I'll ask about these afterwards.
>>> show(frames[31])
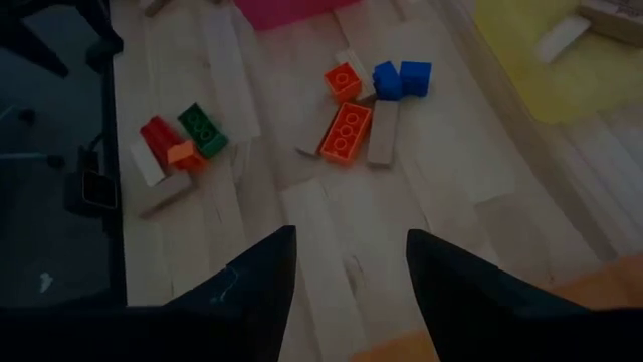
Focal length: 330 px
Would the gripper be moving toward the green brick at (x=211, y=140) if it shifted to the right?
no
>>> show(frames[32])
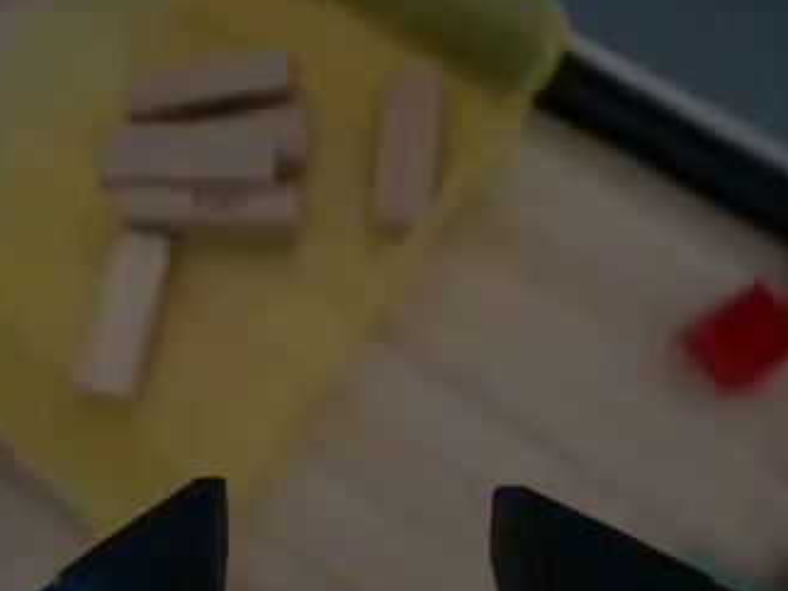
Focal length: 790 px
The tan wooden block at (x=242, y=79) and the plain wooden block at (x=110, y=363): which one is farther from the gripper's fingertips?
tan wooden block
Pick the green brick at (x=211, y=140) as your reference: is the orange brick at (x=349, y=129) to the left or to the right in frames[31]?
right
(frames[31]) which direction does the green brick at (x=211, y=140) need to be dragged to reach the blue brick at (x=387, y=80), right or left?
right
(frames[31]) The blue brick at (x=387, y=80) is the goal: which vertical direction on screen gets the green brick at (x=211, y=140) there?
up
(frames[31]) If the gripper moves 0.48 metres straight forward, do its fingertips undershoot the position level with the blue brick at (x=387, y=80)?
no
